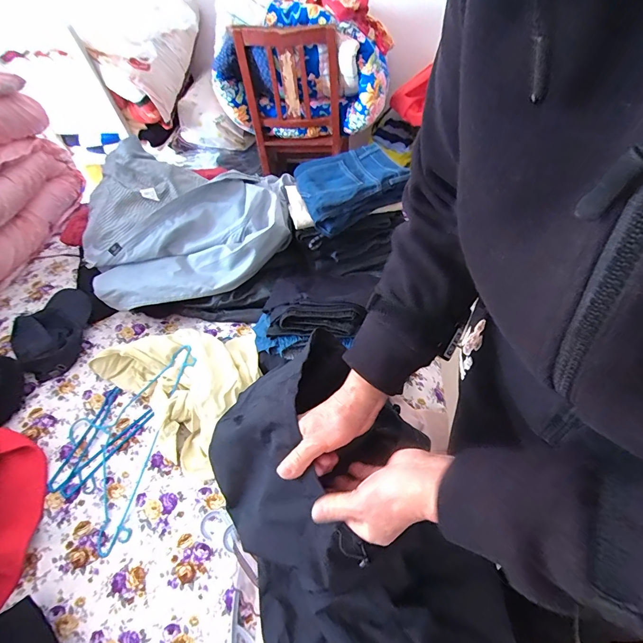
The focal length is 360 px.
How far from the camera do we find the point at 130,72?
149.5 cm

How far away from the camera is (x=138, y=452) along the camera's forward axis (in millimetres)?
743

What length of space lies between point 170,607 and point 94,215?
923 mm

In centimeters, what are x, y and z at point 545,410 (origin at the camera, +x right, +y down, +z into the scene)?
(19.2, 7.7, 30.8)

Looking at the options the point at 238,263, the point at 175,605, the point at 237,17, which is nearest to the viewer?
the point at 175,605

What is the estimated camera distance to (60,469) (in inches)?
28.75

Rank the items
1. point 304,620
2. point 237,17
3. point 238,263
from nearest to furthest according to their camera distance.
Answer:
1. point 304,620
2. point 238,263
3. point 237,17

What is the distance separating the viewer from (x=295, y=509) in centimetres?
40.1

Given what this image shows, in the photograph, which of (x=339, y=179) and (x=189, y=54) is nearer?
(x=339, y=179)

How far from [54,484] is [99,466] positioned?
3.39 inches

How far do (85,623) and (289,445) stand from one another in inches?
20.28

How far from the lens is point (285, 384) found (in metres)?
0.459

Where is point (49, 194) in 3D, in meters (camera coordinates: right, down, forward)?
(-0.898, -0.421, 1.187)

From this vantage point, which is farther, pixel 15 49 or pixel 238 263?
pixel 15 49

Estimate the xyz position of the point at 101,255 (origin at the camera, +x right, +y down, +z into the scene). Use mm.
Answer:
(-561, -168, 917)

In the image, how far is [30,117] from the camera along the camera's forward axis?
3.622 ft

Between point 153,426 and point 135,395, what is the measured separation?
94 mm

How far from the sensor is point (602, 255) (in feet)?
0.400

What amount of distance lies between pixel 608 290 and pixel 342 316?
0.597 metres

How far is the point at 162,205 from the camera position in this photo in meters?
0.970

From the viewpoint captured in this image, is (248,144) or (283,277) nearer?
(283,277)

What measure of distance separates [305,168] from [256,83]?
0.710 metres

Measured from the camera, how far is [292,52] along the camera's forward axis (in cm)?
131.4
